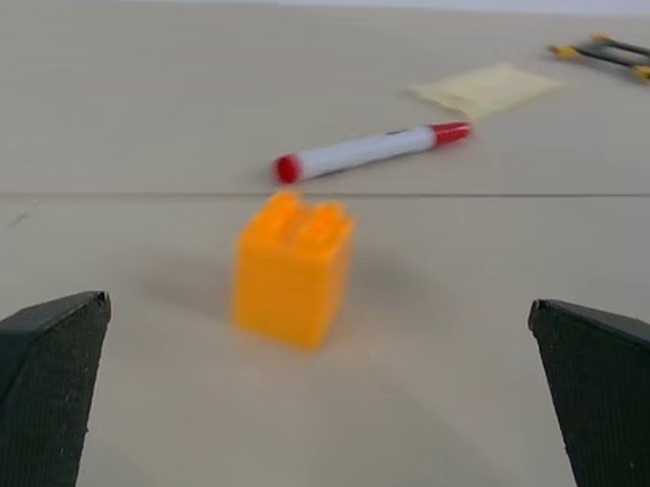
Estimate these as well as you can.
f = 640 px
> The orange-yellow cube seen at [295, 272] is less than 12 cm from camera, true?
Nope.
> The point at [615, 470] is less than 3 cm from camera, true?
Nope.
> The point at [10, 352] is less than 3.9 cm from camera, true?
Nope.
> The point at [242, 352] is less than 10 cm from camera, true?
Nope.
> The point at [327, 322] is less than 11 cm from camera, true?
Nope.
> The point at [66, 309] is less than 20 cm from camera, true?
Yep.
